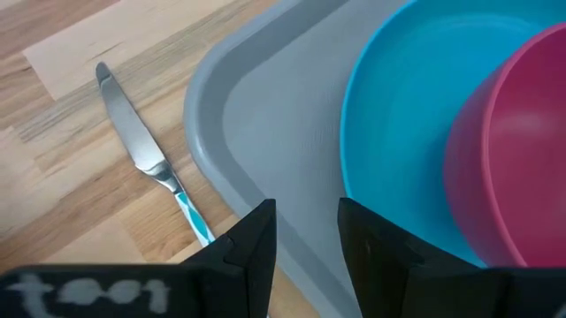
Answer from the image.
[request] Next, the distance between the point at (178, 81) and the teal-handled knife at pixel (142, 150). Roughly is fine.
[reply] 2 inches.
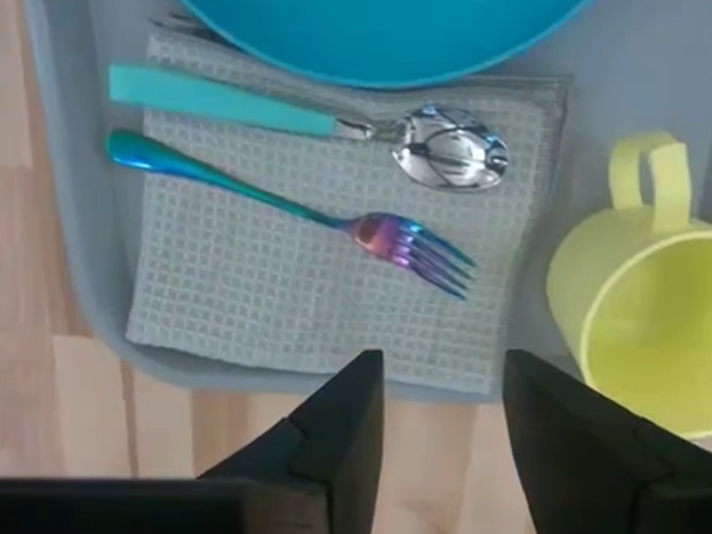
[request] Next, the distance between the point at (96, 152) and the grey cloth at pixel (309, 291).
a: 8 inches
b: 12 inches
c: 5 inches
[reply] c
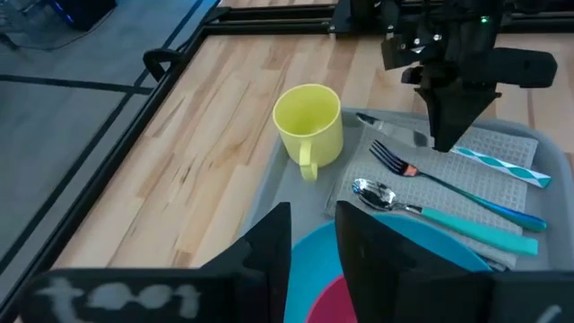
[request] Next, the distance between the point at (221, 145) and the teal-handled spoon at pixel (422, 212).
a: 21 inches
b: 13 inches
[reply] b
